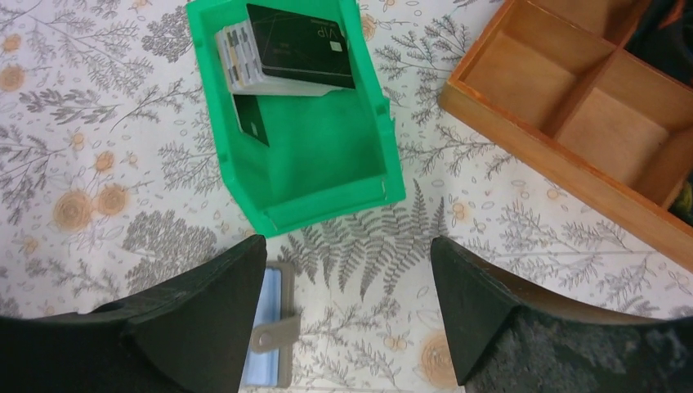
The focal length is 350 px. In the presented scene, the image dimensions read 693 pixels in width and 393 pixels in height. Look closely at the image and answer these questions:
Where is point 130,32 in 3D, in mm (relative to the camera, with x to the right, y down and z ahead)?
(-222, -170, 353)

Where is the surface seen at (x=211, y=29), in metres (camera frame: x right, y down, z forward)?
(-0.108, -0.133, 0.272)

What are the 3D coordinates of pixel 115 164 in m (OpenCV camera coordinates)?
(-0.226, -0.035, 0.337)

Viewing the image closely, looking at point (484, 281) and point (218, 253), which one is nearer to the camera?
point (484, 281)

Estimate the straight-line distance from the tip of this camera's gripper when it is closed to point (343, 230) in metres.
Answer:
0.16

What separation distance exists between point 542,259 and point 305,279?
0.20 m

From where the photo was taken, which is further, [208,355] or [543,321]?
[208,355]

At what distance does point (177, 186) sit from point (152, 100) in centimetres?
9.1

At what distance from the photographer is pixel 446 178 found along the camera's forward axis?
305 mm

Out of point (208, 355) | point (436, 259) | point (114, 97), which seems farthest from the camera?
point (114, 97)

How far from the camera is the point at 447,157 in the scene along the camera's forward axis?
1.006ft

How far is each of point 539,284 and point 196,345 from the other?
0.28 m

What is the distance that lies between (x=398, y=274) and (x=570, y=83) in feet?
0.72

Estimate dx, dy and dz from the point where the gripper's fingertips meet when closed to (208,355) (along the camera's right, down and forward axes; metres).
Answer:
(-0.036, 0.023, -0.057)

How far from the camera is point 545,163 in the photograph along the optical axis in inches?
10.82

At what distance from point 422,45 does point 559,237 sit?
205mm

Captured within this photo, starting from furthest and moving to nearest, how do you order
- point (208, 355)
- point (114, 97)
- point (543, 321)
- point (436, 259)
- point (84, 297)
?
point (114, 97)
point (84, 297)
point (436, 259)
point (208, 355)
point (543, 321)

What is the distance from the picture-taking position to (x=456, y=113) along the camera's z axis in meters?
0.30

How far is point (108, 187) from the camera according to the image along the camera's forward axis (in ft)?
1.10

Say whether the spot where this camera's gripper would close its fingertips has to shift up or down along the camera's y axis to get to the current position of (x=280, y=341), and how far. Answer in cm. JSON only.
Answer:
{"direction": "down", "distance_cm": 9.1}

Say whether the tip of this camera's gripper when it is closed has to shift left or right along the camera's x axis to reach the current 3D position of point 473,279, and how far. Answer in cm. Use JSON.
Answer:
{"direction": "right", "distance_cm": 3.6}

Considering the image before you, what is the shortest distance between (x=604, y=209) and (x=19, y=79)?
0.56 metres

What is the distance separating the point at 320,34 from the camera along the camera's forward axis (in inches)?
11.65

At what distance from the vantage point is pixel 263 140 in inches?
12.11

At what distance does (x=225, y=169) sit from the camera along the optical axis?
0.24 meters

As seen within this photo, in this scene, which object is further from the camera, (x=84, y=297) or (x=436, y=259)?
(x=84, y=297)

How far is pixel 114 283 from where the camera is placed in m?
0.32
